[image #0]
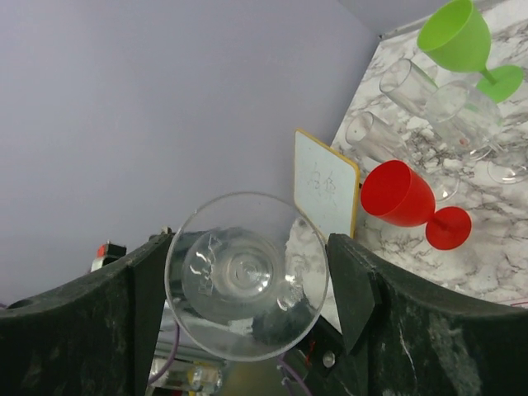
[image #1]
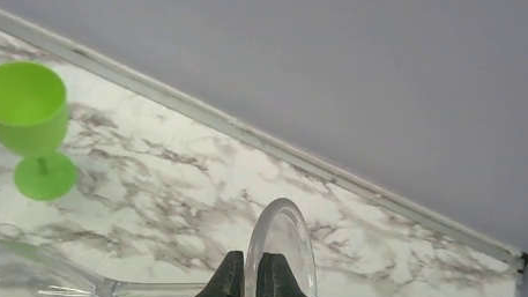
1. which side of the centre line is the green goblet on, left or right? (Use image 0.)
right
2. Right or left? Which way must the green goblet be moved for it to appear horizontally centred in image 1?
right
